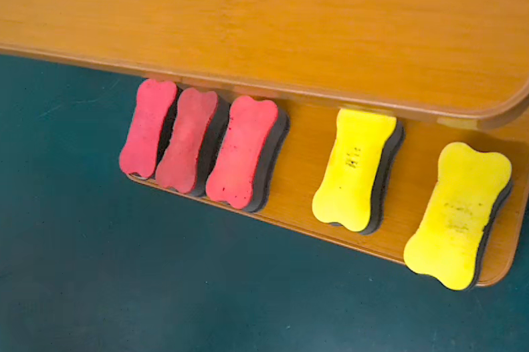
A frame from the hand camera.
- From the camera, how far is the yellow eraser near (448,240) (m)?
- The yellow eraser near (448,240) sits about 0.236 meters away.
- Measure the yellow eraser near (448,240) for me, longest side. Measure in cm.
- Probably 6.7 centimeters.
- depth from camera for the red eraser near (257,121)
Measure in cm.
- I'd estimate 30.3 centimeters.
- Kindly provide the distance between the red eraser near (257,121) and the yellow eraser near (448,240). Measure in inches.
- ~5.7 inches
